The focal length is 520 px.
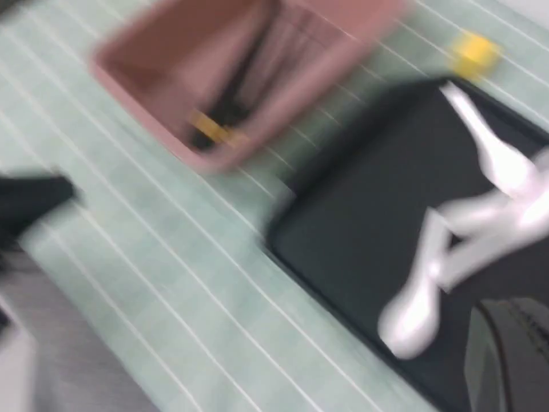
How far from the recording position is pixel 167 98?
64.7 centimetres

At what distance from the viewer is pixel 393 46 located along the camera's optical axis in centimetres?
63.2

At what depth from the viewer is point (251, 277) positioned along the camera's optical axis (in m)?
0.542

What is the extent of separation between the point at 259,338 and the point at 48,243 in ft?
0.884

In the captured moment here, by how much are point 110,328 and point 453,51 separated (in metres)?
0.500

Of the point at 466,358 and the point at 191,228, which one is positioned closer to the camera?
the point at 466,358

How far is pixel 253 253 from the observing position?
55.1 cm

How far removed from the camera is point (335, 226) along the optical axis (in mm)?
546

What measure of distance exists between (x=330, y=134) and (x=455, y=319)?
499 mm

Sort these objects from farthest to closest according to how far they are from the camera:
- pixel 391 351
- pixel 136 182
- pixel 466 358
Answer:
pixel 136 182 > pixel 391 351 > pixel 466 358

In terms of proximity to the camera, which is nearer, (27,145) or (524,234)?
(524,234)

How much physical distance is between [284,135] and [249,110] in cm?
5.4

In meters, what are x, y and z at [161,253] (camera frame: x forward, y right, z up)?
(0.569, -0.123, -0.052)

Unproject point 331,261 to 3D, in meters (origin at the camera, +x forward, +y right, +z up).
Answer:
(0.533, 0.059, -0.058)

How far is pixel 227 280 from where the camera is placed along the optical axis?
1.788 ft

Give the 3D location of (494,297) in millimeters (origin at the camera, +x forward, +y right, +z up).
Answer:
(493, 212, -88)

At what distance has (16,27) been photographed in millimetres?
743

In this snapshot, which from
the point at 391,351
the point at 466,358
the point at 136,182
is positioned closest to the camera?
the point at 466,358

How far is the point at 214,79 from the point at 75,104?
18.3 cm

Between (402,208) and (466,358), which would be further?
(402,208)

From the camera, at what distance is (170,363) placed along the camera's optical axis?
0.521 m

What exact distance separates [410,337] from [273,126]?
0.815 feet

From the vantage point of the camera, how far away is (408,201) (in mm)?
545
